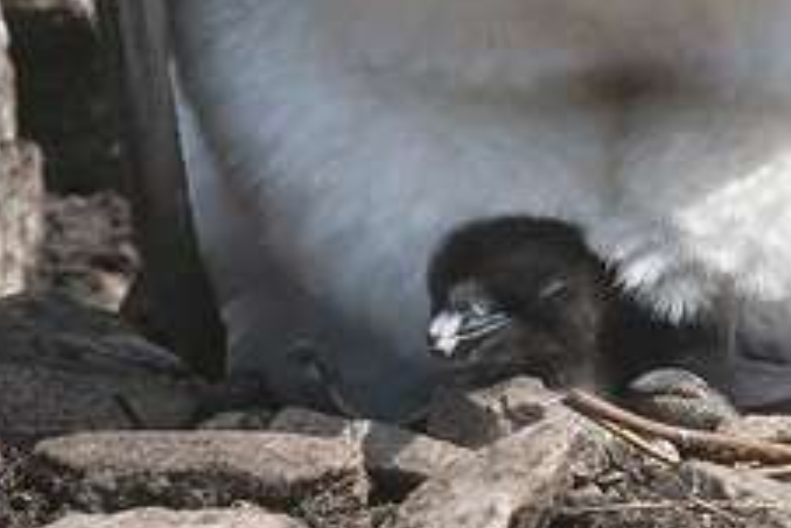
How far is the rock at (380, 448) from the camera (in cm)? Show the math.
Endpoints: (271, 419), (452, 467)
Real size ≈ 16.8 cm
Apparent size = √((452 - 271)² + (467 - 419)²) = 187 px
Focal length ≈ 6050 px
Depth = focal length · real size / apparent size = 6050 · 16.8 / 187 = 543.5 cm
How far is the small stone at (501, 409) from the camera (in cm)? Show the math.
Endpoints: (424, 427), (560, 408)
Real size ≈ 12.6 cm
Apparent size = √((560 - 424)² + (427 - 408)²) = 137 px
Depth = focal length · real size / apparent size = 6050 · 12.6 / 137 = 556.4 cm
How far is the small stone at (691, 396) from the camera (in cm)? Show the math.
Endpoints: (628, 386), (742, 416)
Real size ≈ 11.3 cm
Apparent size = √((742 - 628)² + (416 - 386)²) = 118 px
Depth = focal length · real size / apparent size = 6050 · 11.3 / 118 = 579.4 cm
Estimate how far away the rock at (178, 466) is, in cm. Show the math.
Endpoints: (30, 470), (366, 470)
Real size ≈ 29.3 cm
Apparent size = 366 - 30 = 336 px
Depth = focal length · real size / apparent size = 6050 · 29.3 / 336 = 527.6 cm
